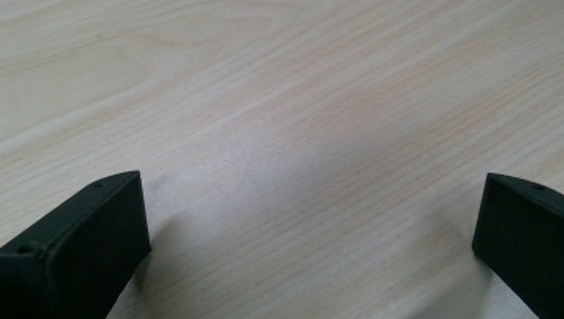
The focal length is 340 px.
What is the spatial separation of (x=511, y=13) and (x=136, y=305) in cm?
18.8

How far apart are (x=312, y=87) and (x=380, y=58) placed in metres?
0.032

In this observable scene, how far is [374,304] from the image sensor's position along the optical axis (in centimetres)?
9.5

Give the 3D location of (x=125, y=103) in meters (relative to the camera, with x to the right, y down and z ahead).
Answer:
(-0.058, -0.021, 0.124)

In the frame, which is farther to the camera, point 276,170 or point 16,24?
point 16,24

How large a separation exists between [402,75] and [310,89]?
37 millimetres

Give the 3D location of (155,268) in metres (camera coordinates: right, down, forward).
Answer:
(-0.038, 0.033, 0.101)

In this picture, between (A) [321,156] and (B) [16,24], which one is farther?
(B) [16,24]

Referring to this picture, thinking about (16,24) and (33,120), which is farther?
(16,24)

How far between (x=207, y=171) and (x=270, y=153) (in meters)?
0.022

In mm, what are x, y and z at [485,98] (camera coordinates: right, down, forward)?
(76, -23, 128)

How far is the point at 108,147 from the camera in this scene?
0.116m

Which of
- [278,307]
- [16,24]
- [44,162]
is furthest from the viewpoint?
[16,24]

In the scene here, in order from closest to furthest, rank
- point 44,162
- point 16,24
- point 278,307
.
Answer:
point 278,307, point 44,162, point 16,24

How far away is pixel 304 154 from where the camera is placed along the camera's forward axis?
11.6 centimetres

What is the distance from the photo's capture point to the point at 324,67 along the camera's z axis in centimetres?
13.3

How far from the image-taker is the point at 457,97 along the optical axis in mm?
128

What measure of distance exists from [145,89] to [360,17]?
94 mm

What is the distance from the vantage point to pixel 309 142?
0.118 metres

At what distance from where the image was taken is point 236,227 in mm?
105

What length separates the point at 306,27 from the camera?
0.143 metres

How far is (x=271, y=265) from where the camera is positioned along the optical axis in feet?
0.328

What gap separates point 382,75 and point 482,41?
49mm
